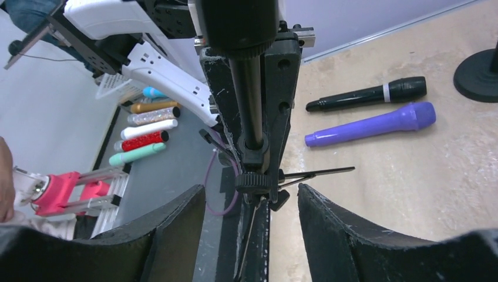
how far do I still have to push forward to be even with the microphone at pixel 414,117 25 centimetres
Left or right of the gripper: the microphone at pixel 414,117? right
